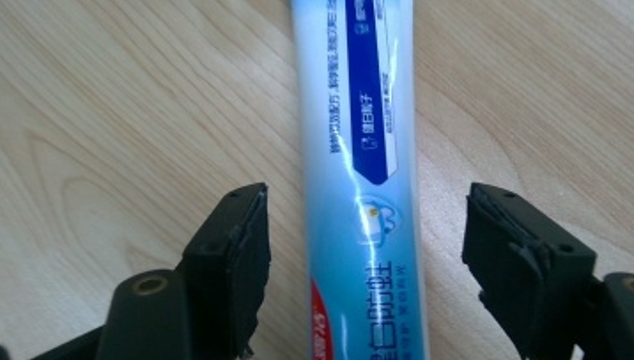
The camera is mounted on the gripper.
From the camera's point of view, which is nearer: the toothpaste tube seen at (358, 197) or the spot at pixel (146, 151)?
The toothpaste tube seen at (358, 197)

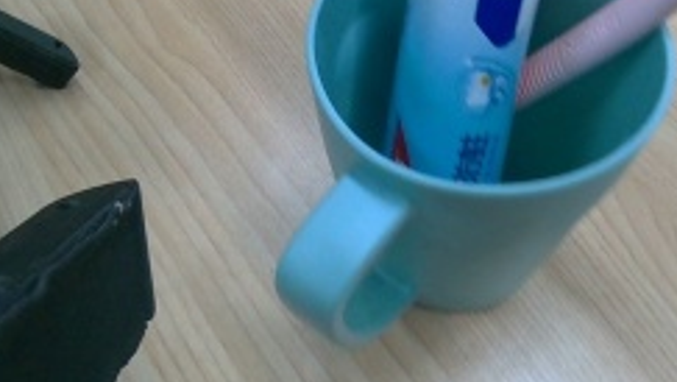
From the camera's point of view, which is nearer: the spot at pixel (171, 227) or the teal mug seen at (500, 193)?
The teal mug seen at (500, 193)

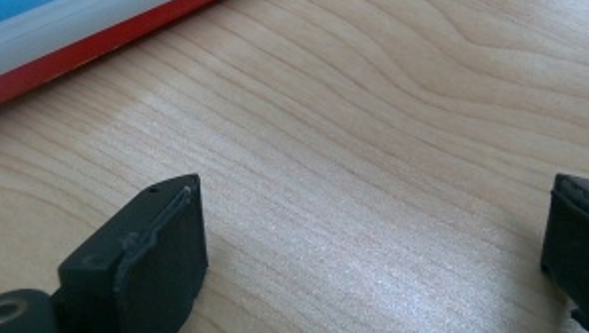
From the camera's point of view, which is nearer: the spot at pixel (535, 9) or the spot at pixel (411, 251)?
The spot at pixel (411, 251)

